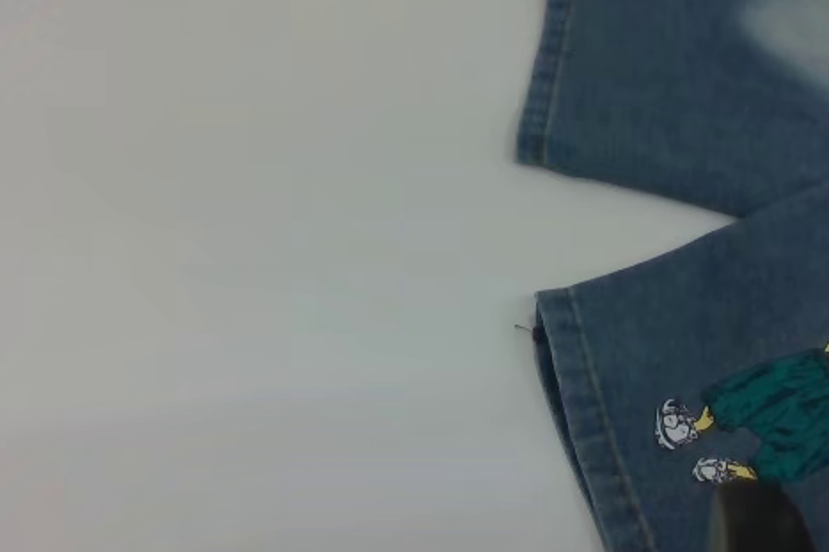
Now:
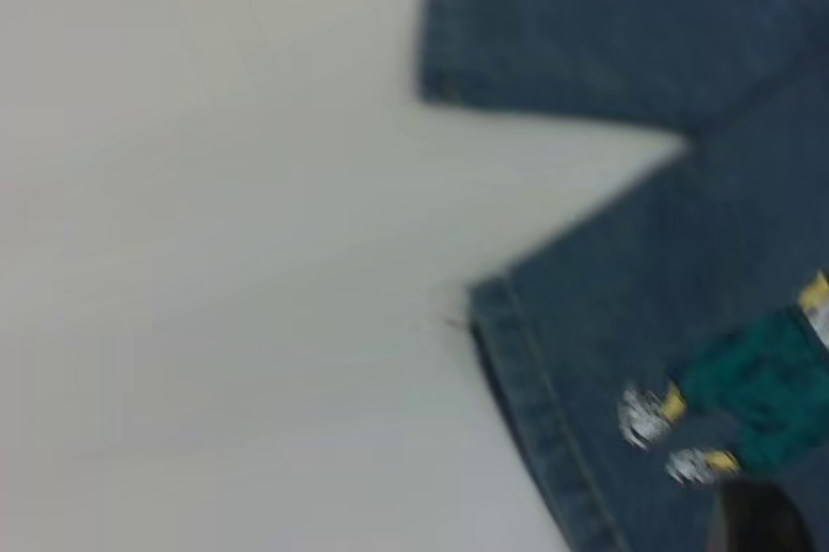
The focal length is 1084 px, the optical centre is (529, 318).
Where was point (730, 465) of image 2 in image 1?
[748, 475]
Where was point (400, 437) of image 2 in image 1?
[457, 410]
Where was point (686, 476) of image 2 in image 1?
[708, 478]
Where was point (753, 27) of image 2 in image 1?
[805, 143]
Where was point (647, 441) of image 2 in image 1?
[676, 444]
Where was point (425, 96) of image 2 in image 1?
[520, 160]
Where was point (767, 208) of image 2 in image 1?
[804, 275]
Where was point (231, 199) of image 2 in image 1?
[344, 209]
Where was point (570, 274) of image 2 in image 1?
[625, 303]
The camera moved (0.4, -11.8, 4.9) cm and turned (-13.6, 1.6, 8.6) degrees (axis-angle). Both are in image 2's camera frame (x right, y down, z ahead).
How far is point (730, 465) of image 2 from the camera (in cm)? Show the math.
Same point in image 1: (748, 475)
Lens distortion: small
With the camera's turn undone = (748, 475) rotated by (13.6, -1.6, -8.6) degrees = (718, 185)
Shift in y = 185 - 465 = -280 px
Pixels from centre = 185 - 318 = -133 px
Depth = (focal length * move down - pixels from centre * move ahead) / shift = (1084 * (-11.8) - (-133) * 4.9) / (-280) = (-12791.2 - (-651.7)) / (-280) = -12139.5 / (-280) = 43.4 cm
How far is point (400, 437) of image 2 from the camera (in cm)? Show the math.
Same point in image 1: (457, 410)
Lens distortion: small
With the camera's turn undone = (457, 410) rotated by (13.6, -1.6, -8.6) degrees = (421, 164)
Shift in y = 164 - 437 = -273 px
Pixels from centre = 164 - 318 = -154 px
Depth = (focal length * move down - pixels from centre * move ahead) / shift = (1084 * (-11.8) - (-154) * 4.9) / (-273) = (-12791.2 - (-754.6)) / (-273) = -12036.6 / (-273) = 44.1 cm
